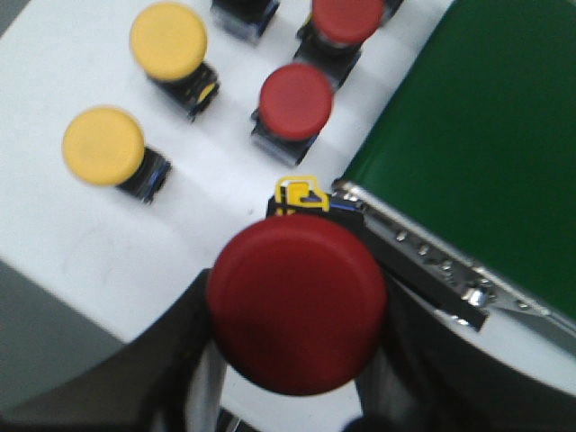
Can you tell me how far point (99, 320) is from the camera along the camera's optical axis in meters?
0.278

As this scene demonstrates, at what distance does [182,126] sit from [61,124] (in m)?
0.077

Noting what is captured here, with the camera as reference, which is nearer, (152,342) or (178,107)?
(152,342)

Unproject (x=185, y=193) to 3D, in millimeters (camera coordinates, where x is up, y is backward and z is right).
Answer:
(2, -289, -68)

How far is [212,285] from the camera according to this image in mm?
99

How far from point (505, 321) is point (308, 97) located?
0.203 metres

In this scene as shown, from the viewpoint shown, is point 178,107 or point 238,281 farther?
point 178,107

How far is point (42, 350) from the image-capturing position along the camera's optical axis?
0.976m

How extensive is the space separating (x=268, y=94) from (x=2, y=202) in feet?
0.614

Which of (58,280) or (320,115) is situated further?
(58,280)

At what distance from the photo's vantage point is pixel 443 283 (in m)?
0.245

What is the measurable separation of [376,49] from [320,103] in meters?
0.113

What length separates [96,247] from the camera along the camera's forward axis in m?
0.281

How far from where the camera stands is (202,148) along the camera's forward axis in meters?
0.294

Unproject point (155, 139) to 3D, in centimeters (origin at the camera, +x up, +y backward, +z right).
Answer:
(3.8, -29.2, -8.8)

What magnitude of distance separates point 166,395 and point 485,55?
0.239 m

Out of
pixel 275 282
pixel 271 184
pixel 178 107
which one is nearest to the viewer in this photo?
pixel 275 282

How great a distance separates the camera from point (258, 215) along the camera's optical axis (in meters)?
0.291

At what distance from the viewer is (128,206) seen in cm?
28.5

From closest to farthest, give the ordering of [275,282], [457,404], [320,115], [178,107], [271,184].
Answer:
1. [457,404]
2. [275,282]
3. [320,115]
4. [178,107]
5. [271,184]

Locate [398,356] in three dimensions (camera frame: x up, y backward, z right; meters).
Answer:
(-0.032, -0.087, 0.021)

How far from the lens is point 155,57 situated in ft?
0.723

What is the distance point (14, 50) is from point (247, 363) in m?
0.290
